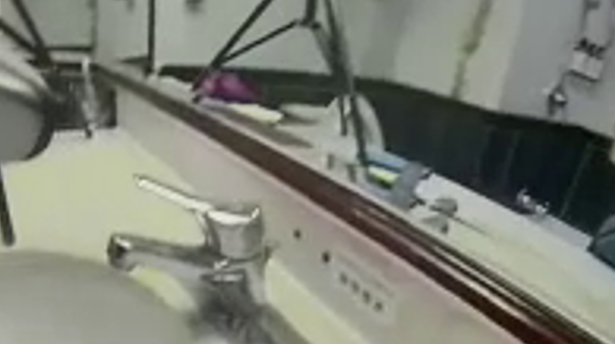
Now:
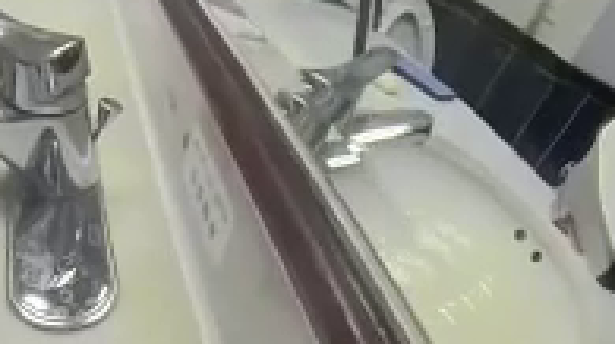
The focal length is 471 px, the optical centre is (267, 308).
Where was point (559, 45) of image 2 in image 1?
[483, 99]
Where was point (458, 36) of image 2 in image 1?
[396, 116]
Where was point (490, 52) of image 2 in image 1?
[426, 122]
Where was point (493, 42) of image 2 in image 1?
[426, 113]
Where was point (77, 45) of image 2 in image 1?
[259, 210]
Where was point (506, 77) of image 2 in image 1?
[445, 138]
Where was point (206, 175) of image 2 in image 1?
[359, 273]
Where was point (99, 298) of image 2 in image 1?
out of view
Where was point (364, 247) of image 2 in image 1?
[512, 277]
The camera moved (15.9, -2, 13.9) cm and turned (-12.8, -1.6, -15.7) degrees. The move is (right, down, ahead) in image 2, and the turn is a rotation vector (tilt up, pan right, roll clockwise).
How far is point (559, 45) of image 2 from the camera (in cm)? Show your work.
Same point in image 1: (483, 99)
Lens distortion: too large to triangulate
Depth ≈ 137.6 cm
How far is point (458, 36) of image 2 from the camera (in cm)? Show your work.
Same point in image 1: (396, 116)
Lens distortion: too large to triangulate
Depth ≈ 167.2 cm
